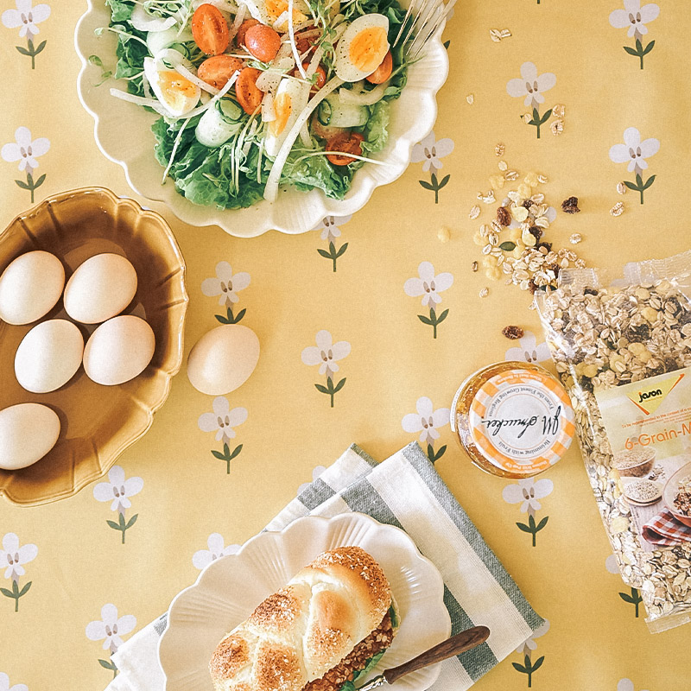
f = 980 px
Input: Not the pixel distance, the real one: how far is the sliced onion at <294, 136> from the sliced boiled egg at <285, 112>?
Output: 16 mm.
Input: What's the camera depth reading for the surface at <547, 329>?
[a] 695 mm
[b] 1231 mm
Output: a
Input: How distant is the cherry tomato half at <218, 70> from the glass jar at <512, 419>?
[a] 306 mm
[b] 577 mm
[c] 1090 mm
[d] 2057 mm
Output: a
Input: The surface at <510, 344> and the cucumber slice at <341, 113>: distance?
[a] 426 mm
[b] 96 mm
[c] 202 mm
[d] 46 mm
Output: c
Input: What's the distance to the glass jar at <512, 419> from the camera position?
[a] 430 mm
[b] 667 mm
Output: b
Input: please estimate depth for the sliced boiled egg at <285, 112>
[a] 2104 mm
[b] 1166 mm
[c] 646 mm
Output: c
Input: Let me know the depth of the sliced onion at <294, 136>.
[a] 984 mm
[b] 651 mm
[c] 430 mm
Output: b
